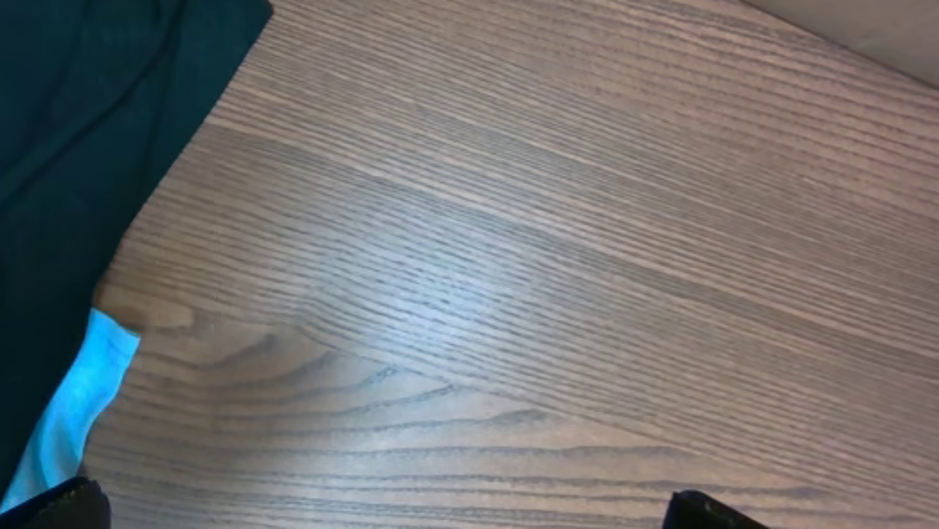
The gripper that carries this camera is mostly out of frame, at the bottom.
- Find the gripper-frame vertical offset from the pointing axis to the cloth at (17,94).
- up by 4.5 cm
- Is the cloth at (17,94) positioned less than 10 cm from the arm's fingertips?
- nope
